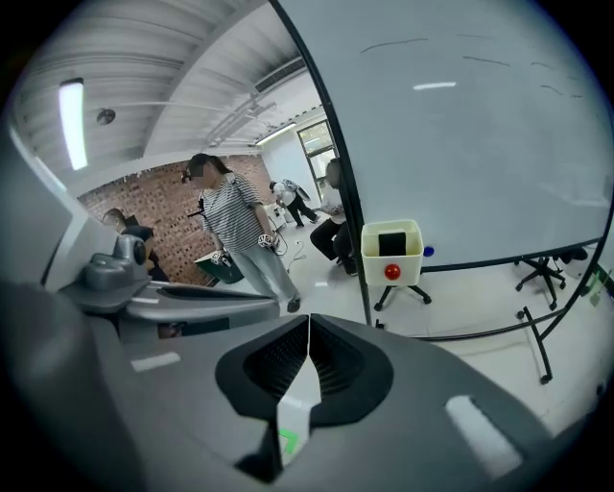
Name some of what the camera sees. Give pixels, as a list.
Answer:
- box (392, 248)

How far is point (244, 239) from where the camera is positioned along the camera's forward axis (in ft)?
3.150

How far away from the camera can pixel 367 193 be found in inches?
12.48

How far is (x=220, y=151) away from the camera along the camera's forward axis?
8.094 ft

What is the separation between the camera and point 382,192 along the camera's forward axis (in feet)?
1.001

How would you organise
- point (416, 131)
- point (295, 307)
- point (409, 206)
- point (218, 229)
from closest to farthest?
point (416, 131)
point (409, 206)
point (218, 229)
point (295, 307)

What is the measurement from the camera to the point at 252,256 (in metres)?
1.050

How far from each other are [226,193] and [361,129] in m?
0.855

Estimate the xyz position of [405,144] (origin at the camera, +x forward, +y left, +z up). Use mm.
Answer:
(232, -202, 205)

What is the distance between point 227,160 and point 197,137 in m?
0.916

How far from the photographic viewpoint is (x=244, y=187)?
85.5 cm

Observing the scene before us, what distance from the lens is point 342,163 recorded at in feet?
0.967

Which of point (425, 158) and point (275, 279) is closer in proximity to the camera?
point (425, 158)

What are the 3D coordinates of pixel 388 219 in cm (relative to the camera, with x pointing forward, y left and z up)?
(33.3, -20.0, 6.0)

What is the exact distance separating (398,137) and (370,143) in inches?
2.37

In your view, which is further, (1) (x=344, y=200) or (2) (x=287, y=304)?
(2) (x=287, y=304)

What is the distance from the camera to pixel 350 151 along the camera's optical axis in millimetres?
278

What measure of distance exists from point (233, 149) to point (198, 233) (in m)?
2.010
